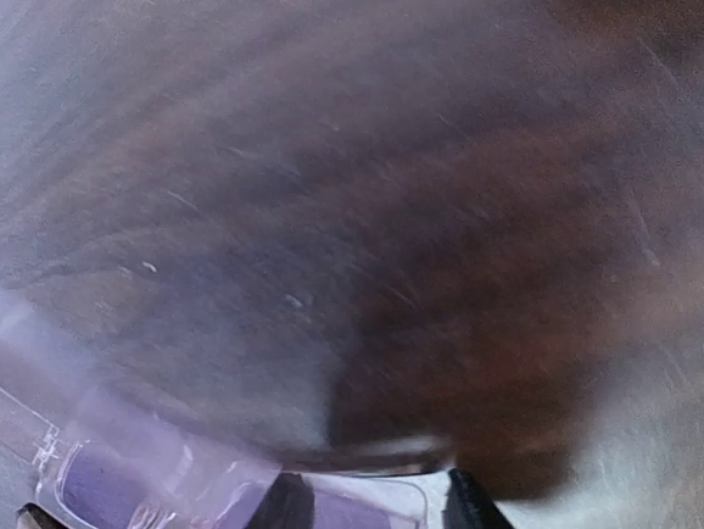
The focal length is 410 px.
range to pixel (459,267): 85 mm
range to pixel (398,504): 98 mm
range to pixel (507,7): 73 mm
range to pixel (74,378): 141 mm
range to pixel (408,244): 88 mm
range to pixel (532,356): 82 mm
